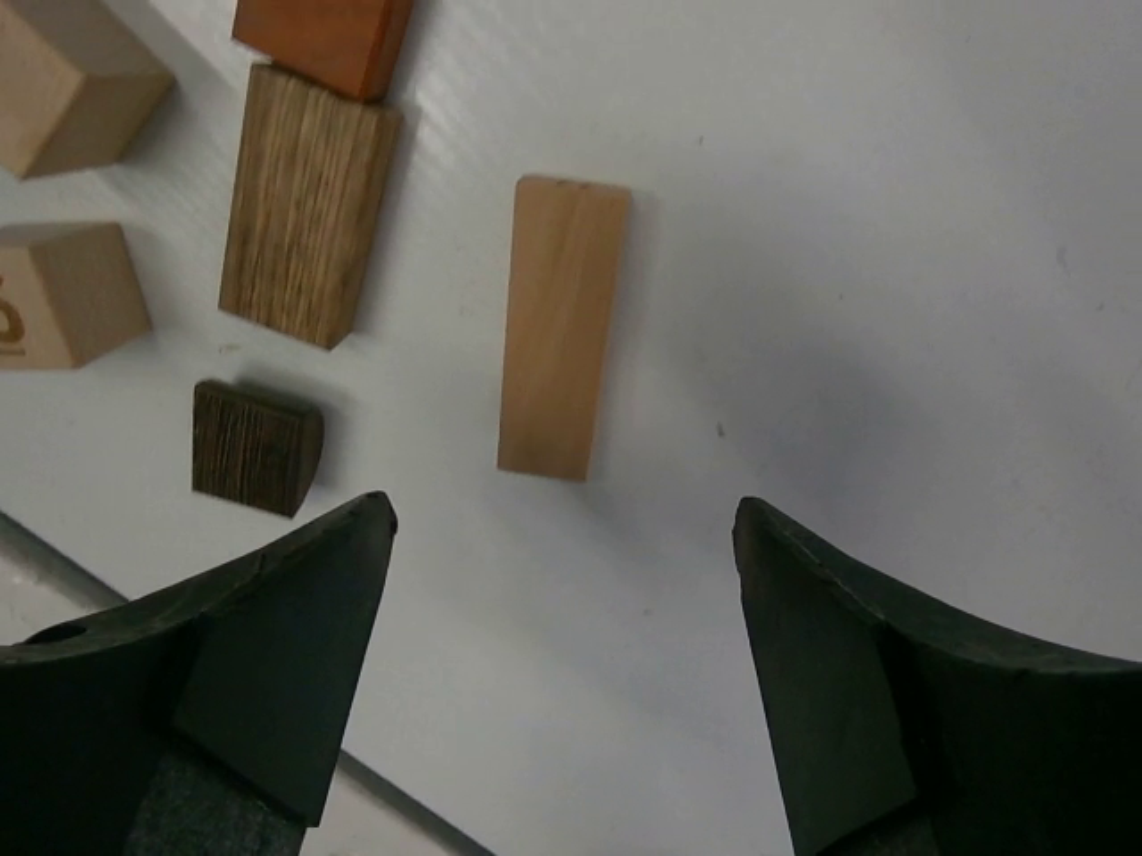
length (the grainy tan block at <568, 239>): 7.4cm.
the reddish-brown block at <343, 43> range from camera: 14.1cm.
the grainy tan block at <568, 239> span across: 2.4cm.
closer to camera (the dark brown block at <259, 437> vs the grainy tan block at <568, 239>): The grainy tan block.
